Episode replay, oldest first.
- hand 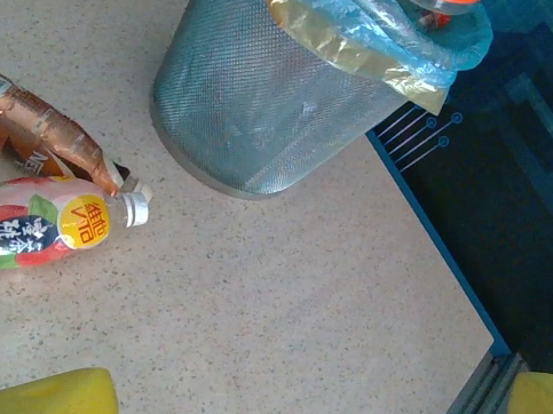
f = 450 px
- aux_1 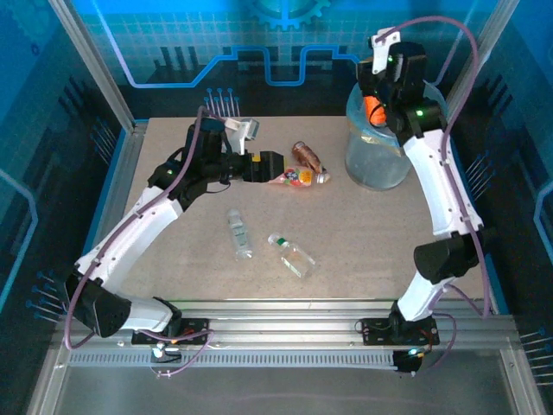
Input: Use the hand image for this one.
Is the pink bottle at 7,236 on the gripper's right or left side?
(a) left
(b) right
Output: (a) left
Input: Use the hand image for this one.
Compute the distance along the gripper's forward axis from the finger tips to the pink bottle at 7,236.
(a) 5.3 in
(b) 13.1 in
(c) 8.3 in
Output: (c) 8.3 in
